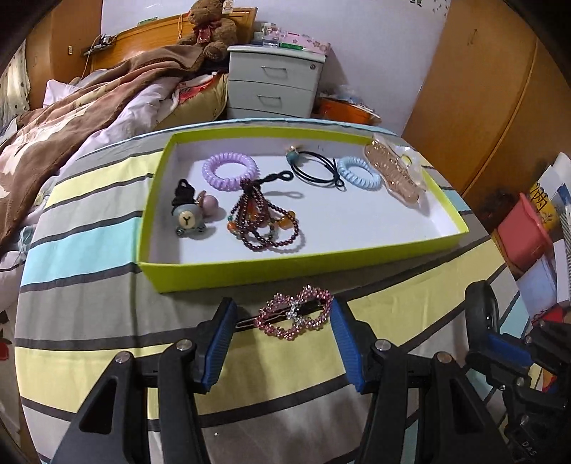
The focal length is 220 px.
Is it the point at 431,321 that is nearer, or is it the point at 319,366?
the point at 319,366

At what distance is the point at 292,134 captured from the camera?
20.9 centimetres

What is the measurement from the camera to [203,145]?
19.1cm

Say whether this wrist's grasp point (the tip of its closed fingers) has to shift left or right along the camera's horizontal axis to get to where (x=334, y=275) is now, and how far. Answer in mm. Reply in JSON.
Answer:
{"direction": "right", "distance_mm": 36}

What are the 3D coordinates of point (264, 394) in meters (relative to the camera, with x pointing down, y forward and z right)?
(0.080, 0.098, -0.009)

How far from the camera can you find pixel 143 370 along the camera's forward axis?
6.3 centimetres

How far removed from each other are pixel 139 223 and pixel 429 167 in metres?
0.412

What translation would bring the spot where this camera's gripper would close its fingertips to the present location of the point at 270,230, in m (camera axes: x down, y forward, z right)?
(-0.046, 0.025, -0.008)

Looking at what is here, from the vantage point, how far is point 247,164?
195 mm

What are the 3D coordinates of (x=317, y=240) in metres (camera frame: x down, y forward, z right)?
(-0.004, 0.162, 0.026)

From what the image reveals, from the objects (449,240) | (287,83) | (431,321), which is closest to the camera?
(431,321)

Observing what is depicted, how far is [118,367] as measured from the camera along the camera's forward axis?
0.056 meters

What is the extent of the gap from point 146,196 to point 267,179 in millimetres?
109

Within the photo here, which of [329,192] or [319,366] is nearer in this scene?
[319,366]

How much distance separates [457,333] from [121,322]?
252 mm

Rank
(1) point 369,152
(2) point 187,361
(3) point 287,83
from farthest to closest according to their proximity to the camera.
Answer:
(3) point 287,83
(1) point 369,152
(2) point 187,361

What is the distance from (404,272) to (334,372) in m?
0.100

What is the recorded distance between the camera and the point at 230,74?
703 mm

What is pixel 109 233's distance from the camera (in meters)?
0.137

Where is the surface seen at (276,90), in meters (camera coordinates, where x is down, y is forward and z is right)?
(-0.651, 0.755, -0.024)

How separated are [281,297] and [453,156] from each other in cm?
93.9

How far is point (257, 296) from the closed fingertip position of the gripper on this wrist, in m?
0.015

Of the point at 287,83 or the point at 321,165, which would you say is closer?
the point at 321,165

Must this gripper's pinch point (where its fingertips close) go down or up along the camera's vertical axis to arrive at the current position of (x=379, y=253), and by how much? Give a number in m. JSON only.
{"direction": "up", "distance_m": 0.029}

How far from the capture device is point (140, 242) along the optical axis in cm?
10.2

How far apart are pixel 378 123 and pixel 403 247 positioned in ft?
3.852

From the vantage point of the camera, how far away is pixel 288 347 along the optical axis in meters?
0.116
